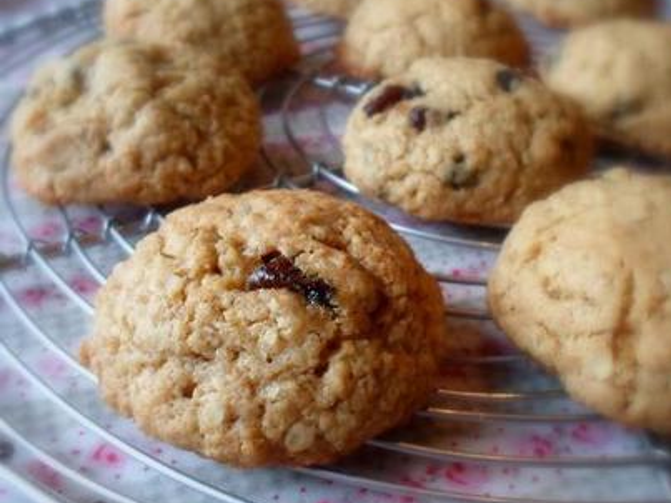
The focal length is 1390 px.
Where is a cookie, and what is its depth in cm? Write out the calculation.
Location: (267, 330)
Endpoints: (84, 343), (443, 320)
Span in the image = √((443 − 84)² + (343 − 320)²) = 360 px
Actual span ≈ 5.9 cm
Distance = focal length × actual span / span in the image = 1390 × 5.9 / 360 = 22.8 cm
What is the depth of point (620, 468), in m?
0.230
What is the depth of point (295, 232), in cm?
23.7
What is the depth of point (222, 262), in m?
0.233
